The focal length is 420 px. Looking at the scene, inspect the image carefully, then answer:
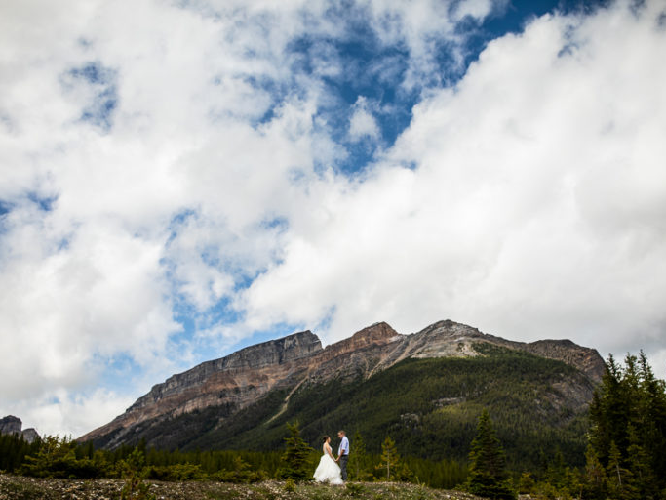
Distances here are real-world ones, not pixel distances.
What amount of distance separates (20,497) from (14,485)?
5.34 ft

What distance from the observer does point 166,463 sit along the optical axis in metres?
63.1

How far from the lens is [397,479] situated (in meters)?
49.4

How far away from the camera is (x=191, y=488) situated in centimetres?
2215

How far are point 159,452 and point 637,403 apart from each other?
2921 inches

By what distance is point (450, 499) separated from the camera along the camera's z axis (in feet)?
90.9

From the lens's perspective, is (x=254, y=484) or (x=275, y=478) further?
(x=275, y=478)

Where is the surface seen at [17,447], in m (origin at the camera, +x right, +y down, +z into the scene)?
(-23.47, 14.63, 32.14)

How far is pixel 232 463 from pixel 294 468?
46.9 metres

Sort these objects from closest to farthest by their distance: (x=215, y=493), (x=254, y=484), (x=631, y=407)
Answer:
(x=215, y=493) → (x=254, y=484) → (x=631, y=407)

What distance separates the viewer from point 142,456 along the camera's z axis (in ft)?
67.3

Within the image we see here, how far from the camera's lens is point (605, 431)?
6505 centimetres

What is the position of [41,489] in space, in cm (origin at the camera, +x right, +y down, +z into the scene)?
(-1227, 1006, 1819)

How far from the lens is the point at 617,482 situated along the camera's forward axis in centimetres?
5569

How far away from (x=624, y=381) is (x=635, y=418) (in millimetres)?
6467

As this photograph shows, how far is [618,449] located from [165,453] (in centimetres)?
6727

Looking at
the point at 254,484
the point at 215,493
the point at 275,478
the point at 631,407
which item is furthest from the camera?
the point at 631,407

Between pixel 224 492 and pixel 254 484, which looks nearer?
pixel 224 492

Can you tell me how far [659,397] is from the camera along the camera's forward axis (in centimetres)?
6780

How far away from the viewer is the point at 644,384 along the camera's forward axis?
68780mm

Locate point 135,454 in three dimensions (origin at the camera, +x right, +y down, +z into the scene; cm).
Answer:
(-906, 933, 1969)

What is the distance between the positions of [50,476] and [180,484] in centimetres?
671

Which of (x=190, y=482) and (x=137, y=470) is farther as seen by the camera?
(x=190, y=482)
